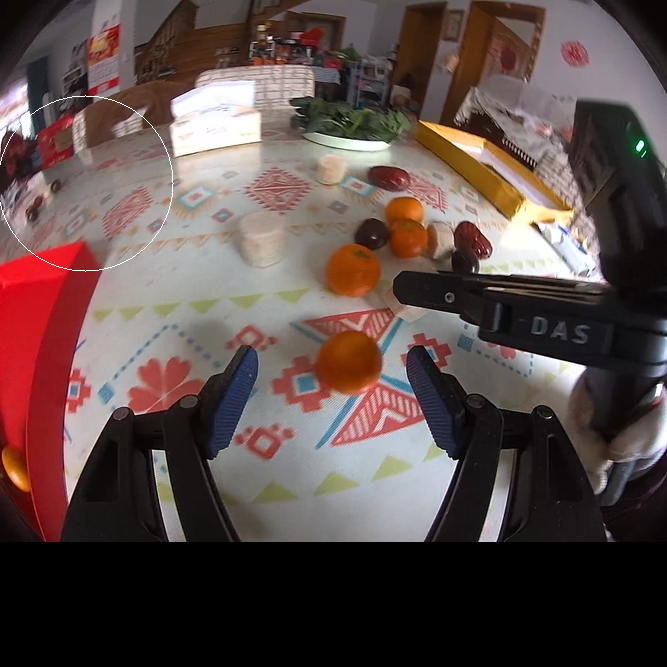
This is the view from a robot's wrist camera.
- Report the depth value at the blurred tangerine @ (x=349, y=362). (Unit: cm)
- ~11.9 cm
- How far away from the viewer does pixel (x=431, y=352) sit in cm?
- ~15.5 cm
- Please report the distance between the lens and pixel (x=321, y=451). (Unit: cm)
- ~11.0 cm
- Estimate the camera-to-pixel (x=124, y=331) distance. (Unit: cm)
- ~13.1 cm
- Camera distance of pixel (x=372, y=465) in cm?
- ~10.7 cm
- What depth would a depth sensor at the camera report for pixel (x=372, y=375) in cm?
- ~12.0 cm
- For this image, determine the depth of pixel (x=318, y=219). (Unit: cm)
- ~23.1 cm
